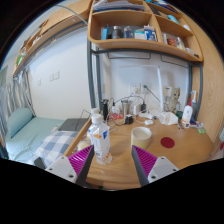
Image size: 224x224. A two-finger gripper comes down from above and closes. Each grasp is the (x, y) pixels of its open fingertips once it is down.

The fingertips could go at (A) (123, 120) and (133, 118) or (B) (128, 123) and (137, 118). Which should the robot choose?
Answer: A

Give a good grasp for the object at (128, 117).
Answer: [[124, 120], [134, 118]]

